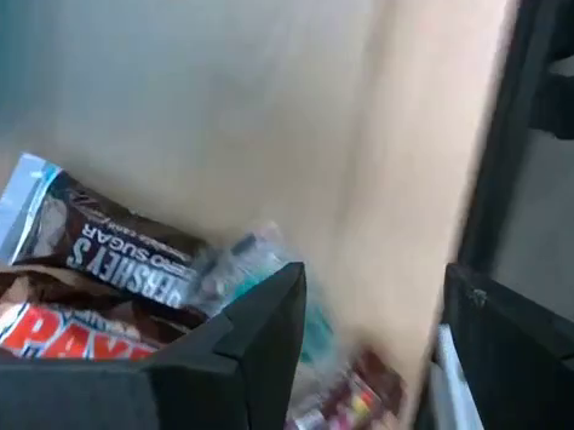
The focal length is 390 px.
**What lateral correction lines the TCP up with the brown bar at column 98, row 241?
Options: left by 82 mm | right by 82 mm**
left by 82 mm

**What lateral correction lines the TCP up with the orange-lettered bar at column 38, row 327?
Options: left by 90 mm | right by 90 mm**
left by 90 mm

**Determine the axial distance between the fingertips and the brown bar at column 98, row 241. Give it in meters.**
0.008 m

